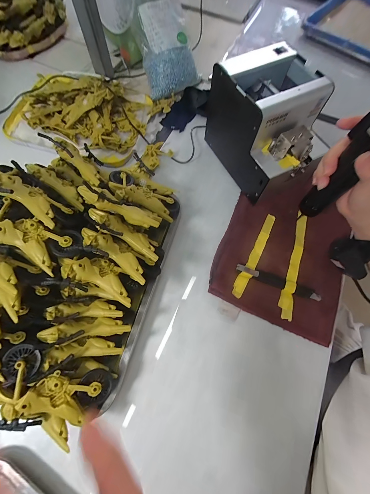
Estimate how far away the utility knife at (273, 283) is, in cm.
33.4
